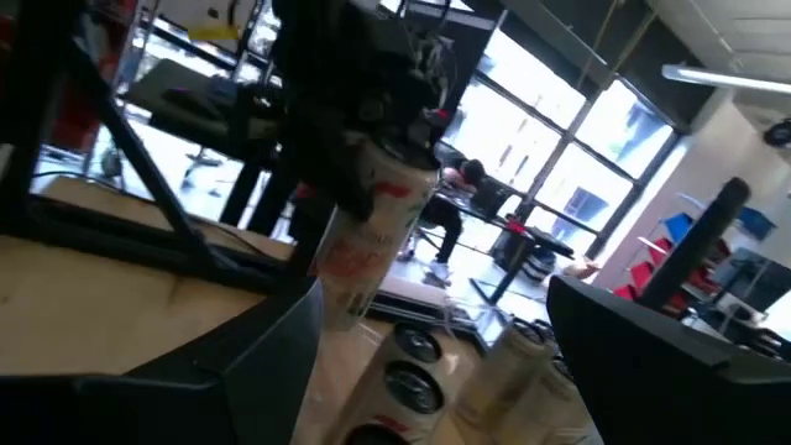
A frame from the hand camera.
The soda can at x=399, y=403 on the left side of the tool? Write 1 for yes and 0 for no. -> 1
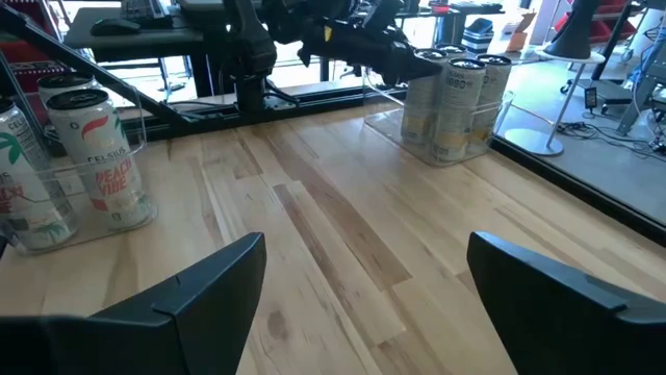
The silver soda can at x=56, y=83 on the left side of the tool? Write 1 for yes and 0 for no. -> 1
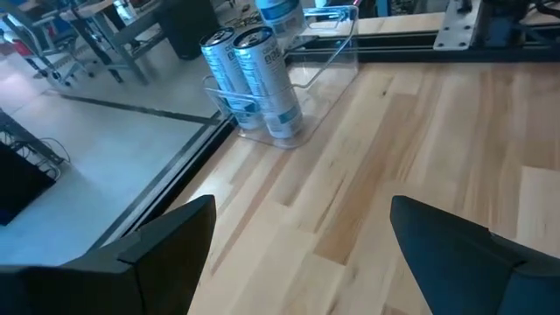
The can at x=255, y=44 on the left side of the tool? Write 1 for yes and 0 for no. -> 1
